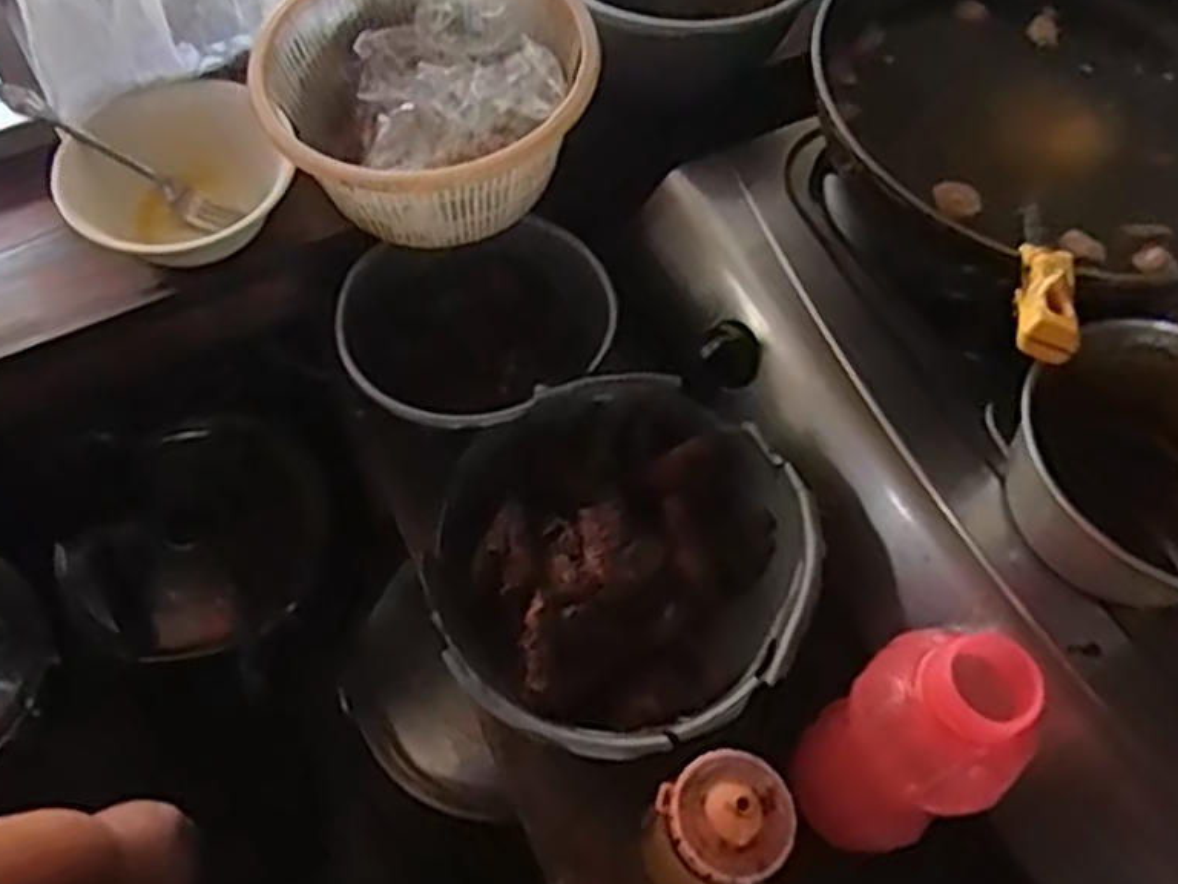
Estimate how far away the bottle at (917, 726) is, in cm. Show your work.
Edges: (797, 744), (1038, 743)
Physical size ≈ 11.9 cm
Size in pixels = √((1038 - 797)² + (744 - 743)²) = 241 px
Focal length ≈ 1030 px
Depth = focal length × physical size / size in pixels = 1030 × 11.9 / 241 = 50.9 cm
